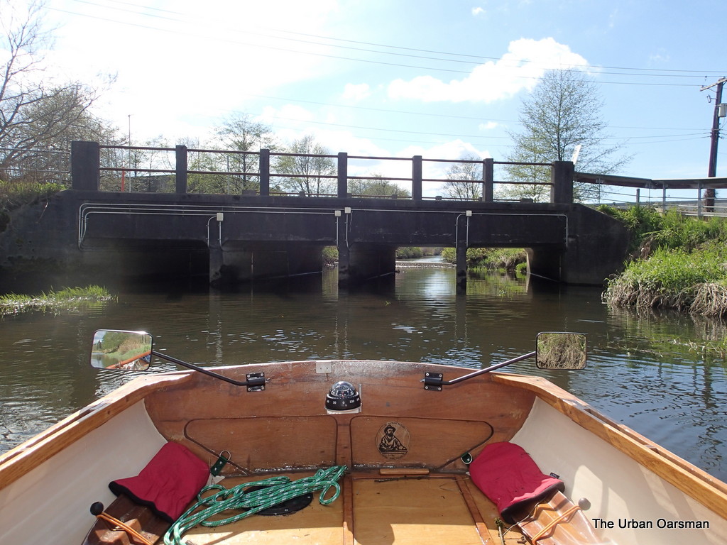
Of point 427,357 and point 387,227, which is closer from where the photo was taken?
point 427,357

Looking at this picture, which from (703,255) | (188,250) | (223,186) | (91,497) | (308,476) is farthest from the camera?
(223,186)

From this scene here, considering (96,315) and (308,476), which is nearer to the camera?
(308,476)

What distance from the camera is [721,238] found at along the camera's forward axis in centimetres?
1505

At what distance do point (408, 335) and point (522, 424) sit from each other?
5782mm

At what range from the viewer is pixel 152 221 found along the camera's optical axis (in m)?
14.6

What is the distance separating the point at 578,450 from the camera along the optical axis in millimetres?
2688

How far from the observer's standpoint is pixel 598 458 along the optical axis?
2506mm

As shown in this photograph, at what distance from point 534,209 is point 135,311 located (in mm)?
11553

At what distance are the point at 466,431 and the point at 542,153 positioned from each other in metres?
24.1

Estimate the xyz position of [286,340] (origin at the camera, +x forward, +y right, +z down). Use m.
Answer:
(8.34, -1.28, 1.13)

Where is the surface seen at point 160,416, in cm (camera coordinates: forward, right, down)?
(316, -128, 90)

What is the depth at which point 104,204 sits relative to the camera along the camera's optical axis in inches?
567

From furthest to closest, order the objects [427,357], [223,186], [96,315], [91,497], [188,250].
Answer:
[223,186] → [188,250] → [96,315] → [427,357] → [91,497]

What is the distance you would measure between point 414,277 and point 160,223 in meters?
15.9

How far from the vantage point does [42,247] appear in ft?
46.6

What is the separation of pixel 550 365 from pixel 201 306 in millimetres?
10591

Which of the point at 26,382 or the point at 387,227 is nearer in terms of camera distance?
the point at 26,382

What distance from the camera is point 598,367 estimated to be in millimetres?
6730

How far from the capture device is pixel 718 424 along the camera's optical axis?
4.58 m

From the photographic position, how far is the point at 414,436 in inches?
129

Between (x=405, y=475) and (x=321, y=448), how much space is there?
0.56 m

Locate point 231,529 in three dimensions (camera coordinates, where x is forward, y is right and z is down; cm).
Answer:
(252, -66, 129)
